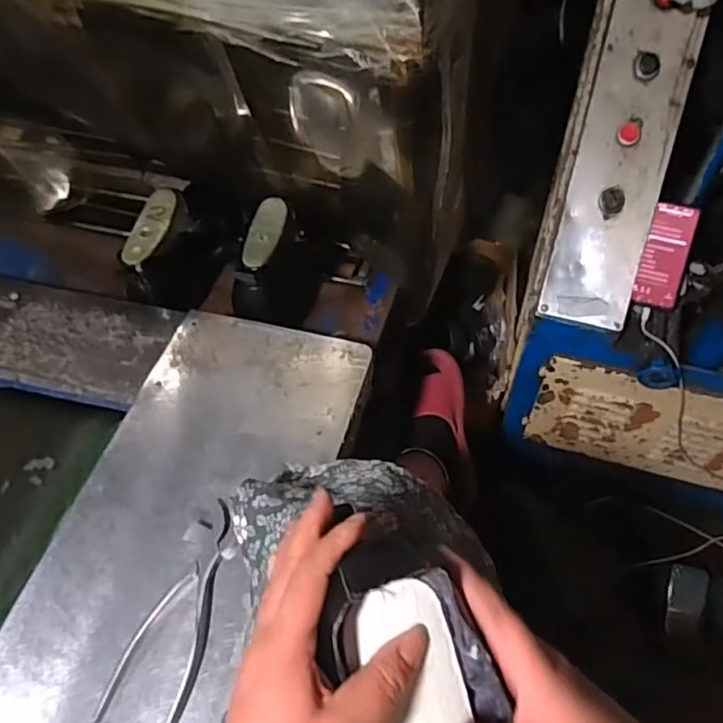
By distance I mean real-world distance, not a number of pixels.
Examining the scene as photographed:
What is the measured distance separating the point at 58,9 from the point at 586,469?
109.0cm

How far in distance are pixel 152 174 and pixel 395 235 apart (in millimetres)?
577

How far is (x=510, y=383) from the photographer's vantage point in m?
1.08

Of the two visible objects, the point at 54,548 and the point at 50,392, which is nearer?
the point at 54,548

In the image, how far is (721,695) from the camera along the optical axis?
3.388ft

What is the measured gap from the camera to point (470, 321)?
1.18 meters

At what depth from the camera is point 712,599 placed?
110.4 cm

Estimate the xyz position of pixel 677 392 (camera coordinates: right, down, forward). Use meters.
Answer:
(0.494, 0.047, 0.848)

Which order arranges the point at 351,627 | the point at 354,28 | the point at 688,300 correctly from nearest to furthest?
the point at 351,627 → the point at 354,28 → the point at 688,300

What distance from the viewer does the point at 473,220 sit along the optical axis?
48.40 inches

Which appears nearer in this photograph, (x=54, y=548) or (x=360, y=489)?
(x=360, y=489)

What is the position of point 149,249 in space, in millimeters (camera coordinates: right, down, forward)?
(-233, -128, 739)

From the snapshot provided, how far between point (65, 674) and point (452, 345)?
81.5 centimetres

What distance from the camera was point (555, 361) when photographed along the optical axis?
0.91 metres

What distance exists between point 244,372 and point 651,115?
0.63 m

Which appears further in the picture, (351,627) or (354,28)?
(354,28)

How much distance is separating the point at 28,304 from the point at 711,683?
130.4 cm

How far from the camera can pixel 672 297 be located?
2.754 ft

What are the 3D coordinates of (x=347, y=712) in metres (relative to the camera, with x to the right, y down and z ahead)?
(-0.004, 0.157, 0.261)

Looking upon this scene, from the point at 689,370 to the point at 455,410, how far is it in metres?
0.37

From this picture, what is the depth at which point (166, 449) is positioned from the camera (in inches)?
24.44

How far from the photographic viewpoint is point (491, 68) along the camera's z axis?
1.00 metres

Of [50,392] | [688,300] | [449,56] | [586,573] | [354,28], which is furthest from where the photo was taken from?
[586,573]
